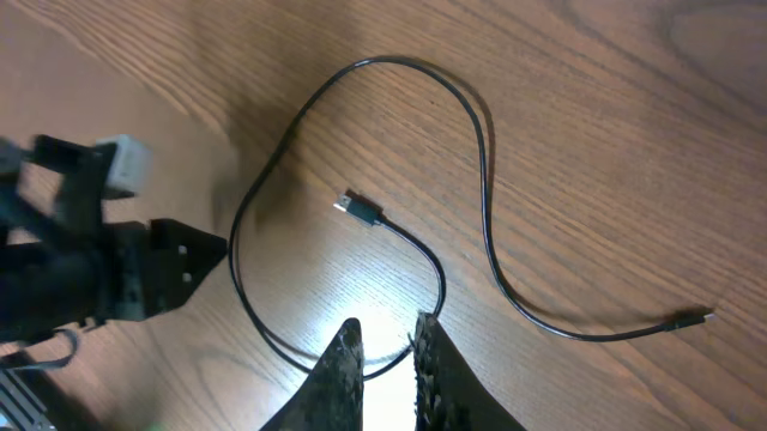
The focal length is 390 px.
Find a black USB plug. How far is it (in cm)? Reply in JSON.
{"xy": [352, 204], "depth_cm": 34.8}
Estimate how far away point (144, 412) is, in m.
0.434
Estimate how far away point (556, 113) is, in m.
0.299
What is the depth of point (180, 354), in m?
0.418
